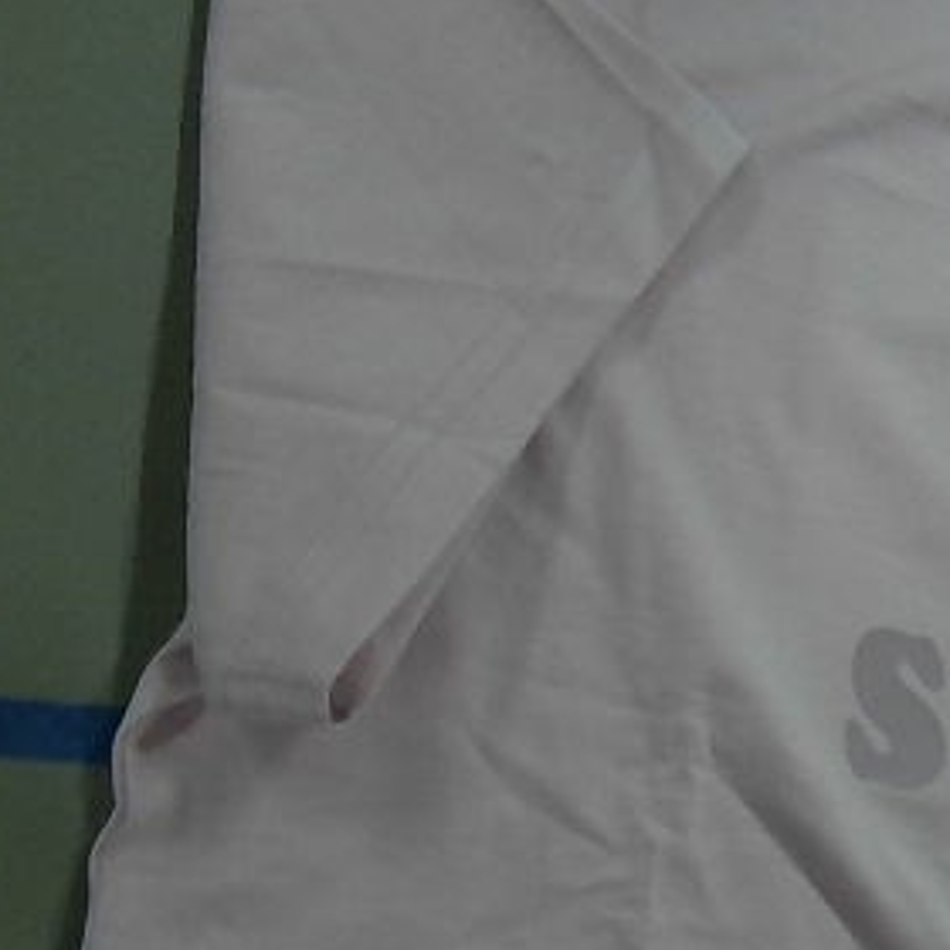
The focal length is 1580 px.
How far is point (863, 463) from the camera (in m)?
0.352
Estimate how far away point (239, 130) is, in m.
0.300
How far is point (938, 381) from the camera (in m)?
0.368
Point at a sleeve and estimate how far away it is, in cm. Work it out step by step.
Pixel: (452, 167)
Edges: (200, 252), (661, 267)
Size in pixels = √((661 - 200)² + (267 - 252)²) = 461 px
True size ≈ 9.7 cm
Depth = focal length · true size / size in pixels = 1580 · 9.7 / 461 = 33.2 cm
